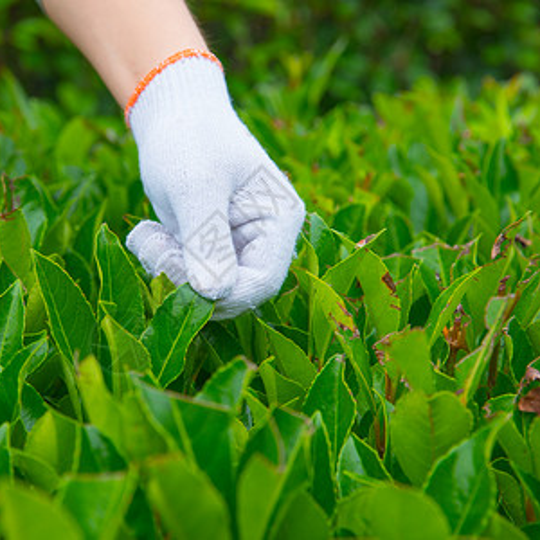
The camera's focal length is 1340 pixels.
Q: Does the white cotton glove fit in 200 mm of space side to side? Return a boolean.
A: True
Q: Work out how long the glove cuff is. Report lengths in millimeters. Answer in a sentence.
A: I'd put the glove cuff at 75 mm.
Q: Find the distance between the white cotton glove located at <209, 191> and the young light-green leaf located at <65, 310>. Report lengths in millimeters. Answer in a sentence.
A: That's roughly 133 mm.
